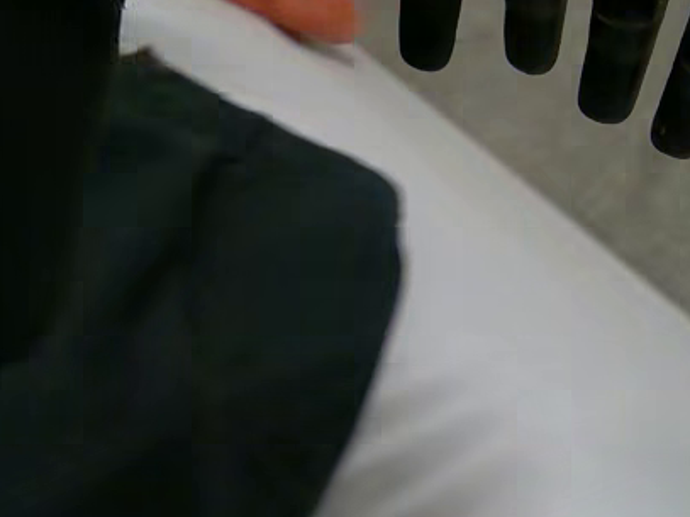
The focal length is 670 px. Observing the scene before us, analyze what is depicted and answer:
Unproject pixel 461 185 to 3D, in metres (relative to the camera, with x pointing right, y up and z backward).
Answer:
(0.107, 0.066, -0.605)

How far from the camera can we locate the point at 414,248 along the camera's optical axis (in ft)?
1.440

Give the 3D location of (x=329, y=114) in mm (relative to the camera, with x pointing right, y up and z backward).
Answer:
(-12, 123, -587)

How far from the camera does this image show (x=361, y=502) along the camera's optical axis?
9.50 inches

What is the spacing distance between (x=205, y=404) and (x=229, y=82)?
348 millimetres

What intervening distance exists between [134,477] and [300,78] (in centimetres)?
48.5

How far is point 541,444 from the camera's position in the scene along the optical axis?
0.323m

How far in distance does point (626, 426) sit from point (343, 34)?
1.727 ft

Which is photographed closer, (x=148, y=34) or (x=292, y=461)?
(x=292, y=461)

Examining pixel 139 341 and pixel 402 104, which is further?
pixel 402 104

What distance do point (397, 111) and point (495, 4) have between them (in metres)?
0.173

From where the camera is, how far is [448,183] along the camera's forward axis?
1.942 feet

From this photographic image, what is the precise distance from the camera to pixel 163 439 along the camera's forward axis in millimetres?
221

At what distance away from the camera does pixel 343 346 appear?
30.2 cm

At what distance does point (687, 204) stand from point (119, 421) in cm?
58.7

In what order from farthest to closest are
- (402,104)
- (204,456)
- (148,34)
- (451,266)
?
(402,104) > (148,34) > (451,266) > (204,456)

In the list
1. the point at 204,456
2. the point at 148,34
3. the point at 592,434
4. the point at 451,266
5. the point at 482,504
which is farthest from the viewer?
the point at 148,34

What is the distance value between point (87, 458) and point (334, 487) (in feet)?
0.283

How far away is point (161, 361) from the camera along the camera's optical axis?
0.247 m

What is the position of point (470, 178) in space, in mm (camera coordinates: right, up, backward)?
(120, 76, -638)

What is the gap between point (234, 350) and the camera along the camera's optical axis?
0.270 meters

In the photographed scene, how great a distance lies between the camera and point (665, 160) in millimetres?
640

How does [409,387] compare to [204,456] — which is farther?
[409,387]
